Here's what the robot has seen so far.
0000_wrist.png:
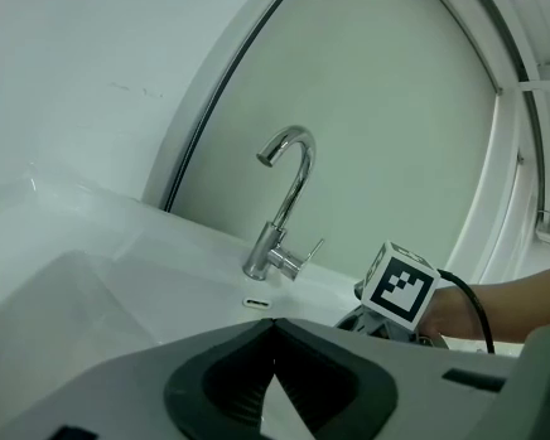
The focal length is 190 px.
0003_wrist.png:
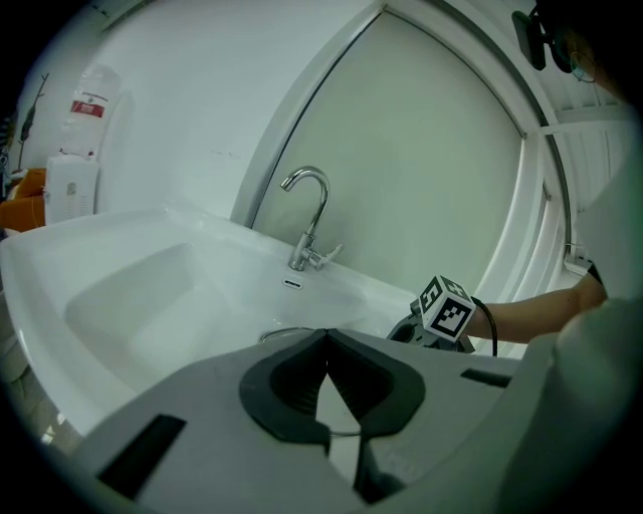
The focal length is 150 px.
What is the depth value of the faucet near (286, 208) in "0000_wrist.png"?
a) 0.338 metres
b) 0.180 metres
a)
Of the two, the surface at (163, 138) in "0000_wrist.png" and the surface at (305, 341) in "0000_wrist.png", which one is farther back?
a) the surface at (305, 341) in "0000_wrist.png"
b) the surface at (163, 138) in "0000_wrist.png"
b)
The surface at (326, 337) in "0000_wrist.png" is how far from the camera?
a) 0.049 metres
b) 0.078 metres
b)
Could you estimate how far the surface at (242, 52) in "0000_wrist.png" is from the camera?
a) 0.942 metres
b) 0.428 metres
b)
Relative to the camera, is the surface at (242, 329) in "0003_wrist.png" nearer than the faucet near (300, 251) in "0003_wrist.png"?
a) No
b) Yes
b)
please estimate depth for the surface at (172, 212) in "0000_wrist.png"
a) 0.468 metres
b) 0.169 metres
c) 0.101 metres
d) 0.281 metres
a)
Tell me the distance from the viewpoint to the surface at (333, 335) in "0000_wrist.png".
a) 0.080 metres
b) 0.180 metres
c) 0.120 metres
a)
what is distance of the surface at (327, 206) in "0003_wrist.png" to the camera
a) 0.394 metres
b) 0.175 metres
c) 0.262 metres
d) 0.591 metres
d)
